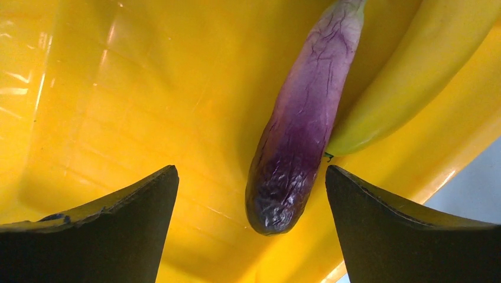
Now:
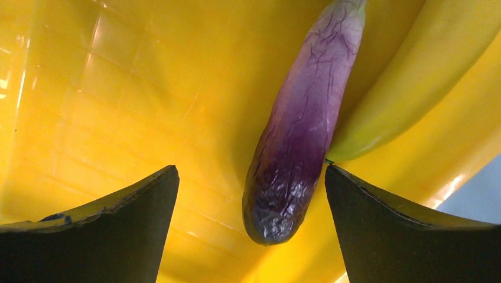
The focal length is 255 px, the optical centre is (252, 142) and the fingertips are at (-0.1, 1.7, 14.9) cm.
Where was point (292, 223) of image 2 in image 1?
[292, 213]
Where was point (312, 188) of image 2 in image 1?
[312, 179]
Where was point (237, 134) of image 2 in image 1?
[242, 127]
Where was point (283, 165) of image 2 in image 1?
[284, 156]
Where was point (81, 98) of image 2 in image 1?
[96, 92]
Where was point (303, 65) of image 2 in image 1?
[304, 61]
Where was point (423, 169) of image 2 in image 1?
[418, 161]
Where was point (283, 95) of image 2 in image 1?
[285, 90]
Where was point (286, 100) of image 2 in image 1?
[288, 95]
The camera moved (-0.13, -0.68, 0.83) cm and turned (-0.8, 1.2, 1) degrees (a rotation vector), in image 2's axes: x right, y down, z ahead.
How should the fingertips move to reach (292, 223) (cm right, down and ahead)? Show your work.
In image 1: (292, 213)
Lens distortion: small
With the camera's turn undone = (292, 213) rotated by (0.8, -1.2, -1) degrees = (288, 208)
Parallax in y = 208 - 223 = -15 px
Pixels from centre = 208 - 142 = 66 px
Depth = (focal length * move down - pixels from centre * move ahead) / parallax = (255 * (-0.68) - 66 * 0.83) / (-15) = (-173.4 - 54.78) / (-15) = -228.18 / (-15) = 15.2 cm
Right of the camera = (x - centre x) * depth / focal length = (292 - 252) * 15.2 / 255 = 2.4 cm
Down from the camera = (y - centre y) * depth / focal length = (223 - 142) * 15.2 / 255 = 4.8 cm
Offset = (right, down, depth) - fingertips = (2.4, 4.8, 15.2) - (-0.1, 1.7, 14.9) = (2.5, 3.1, 0.3) cm
Is that point where the fingertips would close? no
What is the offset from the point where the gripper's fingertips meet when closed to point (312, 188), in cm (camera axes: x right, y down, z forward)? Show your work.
In image 1: (312, 179)
Lens distortion: small
With the camera's turn undone = (312, 179) rotated by (0.8, -1.2, -1) degrees = (307, 174)
Parallax in y = 174 - 188 = -14 px
Pixels from centre = 174 - 142 = 32 px
Depth = (focal length * move down - pixels from centre * move ahead) / parallax = (255 * (-0.68) - 32 * 0.83) / (-14) = (-173.4 - 26.56) / (-14) = -199.96 / (-14) = 14.3 cm
Right of the camera = (x - centre x) * depth / focal length = (312 - 252) * 14.3 / 255 = 3.4 cm
Down from the camera = (y - centre y) * depth / focal length = (188 - 142) * 14.3 / 255 = 2.6 cm
Offset = (right, down, depth) - fingertips = (3.4, 2.6, 14.3) - (-0.1, 1.7, 14.9) = (3.5, 0.9, -0.6) cm
Is that point where the fingertips would close? maybe
